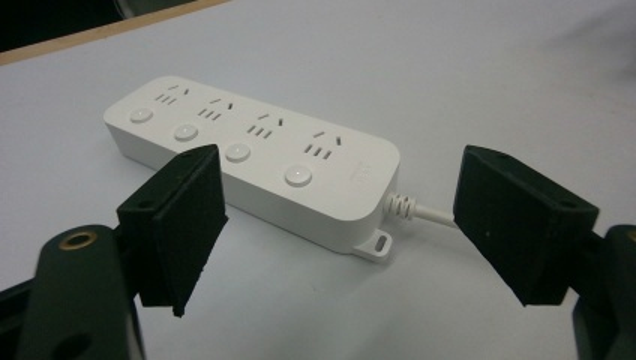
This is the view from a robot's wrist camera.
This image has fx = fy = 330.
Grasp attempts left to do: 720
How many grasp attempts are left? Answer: 720 attempts
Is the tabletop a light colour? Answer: Yes, it's pale.
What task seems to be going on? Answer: The gripper seems to be reaching toward a power strip on a table.
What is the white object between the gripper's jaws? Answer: A power strip
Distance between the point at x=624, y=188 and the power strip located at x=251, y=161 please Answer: 9.1 inches
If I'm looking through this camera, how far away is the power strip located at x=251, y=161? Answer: 7.5 inches
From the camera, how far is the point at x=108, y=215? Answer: 8.1 inches
